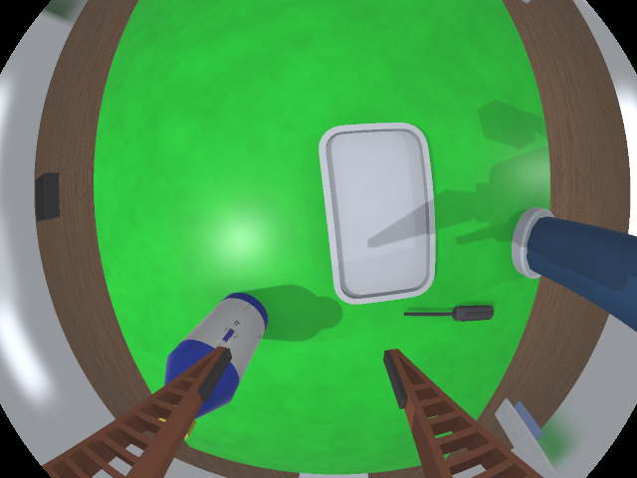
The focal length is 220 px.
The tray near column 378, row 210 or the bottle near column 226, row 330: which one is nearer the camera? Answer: The bottle.
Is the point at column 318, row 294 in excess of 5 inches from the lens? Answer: Yes.
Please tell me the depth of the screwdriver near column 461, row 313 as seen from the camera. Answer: 7.9 inches.
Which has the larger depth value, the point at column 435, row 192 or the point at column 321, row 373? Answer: The point at column 321, row 373.
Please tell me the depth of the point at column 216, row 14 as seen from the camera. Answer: 6.4 inches.
